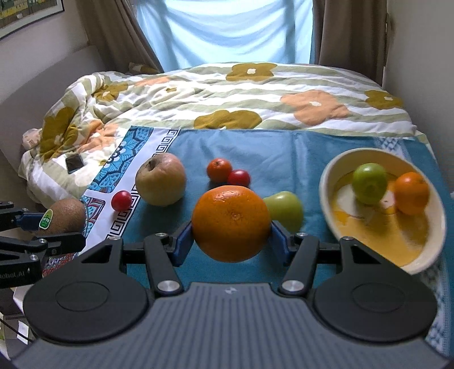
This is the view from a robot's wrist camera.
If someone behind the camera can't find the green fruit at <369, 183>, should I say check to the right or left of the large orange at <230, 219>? right
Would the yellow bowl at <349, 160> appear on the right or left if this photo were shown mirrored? left
